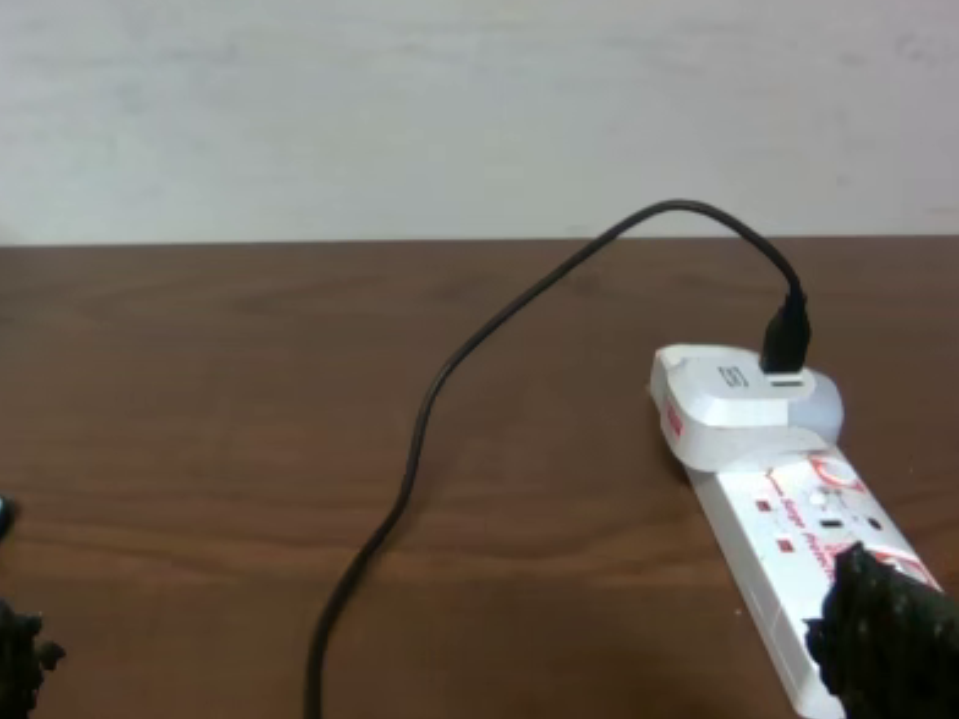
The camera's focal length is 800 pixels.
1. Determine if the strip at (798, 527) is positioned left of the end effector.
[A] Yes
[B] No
[B] No
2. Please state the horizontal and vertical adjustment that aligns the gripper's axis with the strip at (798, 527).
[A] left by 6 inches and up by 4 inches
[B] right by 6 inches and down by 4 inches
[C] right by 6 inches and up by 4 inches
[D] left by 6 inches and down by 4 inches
[B] right by 6 inches and down by 4 inches
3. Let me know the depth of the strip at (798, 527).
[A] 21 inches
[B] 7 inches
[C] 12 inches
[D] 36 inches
[C] 12 inches
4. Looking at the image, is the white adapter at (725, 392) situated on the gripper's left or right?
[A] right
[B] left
[A] right
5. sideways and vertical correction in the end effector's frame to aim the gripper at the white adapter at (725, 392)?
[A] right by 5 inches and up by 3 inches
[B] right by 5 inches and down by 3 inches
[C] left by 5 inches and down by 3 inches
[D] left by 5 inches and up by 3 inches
[B] right by 5 inches and down by 3 inches
